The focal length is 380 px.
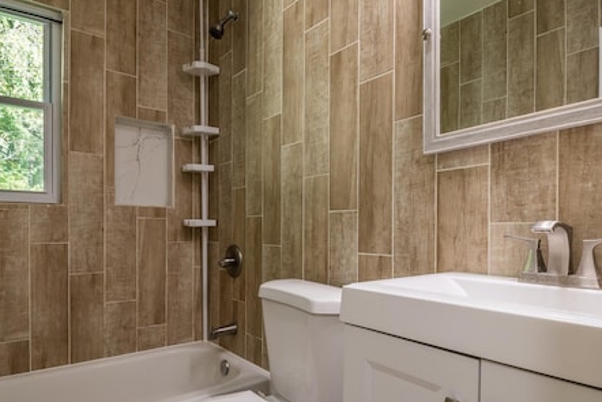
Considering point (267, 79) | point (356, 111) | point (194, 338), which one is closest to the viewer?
point (356, 111)

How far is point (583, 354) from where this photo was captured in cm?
50

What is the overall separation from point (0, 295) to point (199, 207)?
108 centimetres

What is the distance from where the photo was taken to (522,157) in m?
1.01

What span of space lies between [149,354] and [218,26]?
6.18ft

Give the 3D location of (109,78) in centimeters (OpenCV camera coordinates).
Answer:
(-104, -66, 217)

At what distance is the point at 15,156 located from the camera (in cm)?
198

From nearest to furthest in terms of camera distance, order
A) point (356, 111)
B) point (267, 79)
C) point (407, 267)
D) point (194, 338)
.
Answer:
point (407, 267) < point (356, 111) < point (267, 79) < point (194, 338)

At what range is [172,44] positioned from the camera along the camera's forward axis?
94.6 inches

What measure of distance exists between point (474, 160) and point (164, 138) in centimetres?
190

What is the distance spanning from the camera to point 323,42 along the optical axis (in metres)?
1.64

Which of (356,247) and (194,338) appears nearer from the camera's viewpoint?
(356,247)

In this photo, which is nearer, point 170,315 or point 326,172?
point 326,172

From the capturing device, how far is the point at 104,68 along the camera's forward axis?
2.16 meters

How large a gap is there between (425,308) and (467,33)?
87 centimetres

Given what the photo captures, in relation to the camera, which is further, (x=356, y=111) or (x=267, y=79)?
(x=267, y=79)

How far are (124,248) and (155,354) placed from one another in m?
0.63

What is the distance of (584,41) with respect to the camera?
0.93 metres

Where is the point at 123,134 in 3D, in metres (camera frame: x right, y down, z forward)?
(-1.02, -0.37, 2.26)

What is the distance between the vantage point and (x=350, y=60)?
1510 mm

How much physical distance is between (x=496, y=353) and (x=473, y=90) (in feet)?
2.64

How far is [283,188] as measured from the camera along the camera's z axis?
1804 mm

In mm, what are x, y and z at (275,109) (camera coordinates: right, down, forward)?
(-120, -434, 1894)
